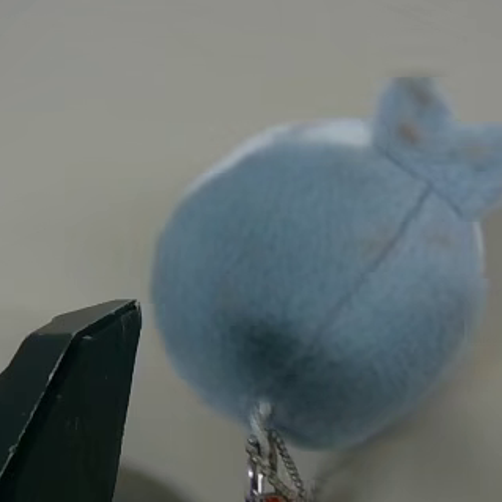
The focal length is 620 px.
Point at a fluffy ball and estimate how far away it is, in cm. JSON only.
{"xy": [321, 290], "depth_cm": 12.3}
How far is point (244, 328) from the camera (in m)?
0.13
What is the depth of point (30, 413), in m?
0.07
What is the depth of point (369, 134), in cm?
14.2
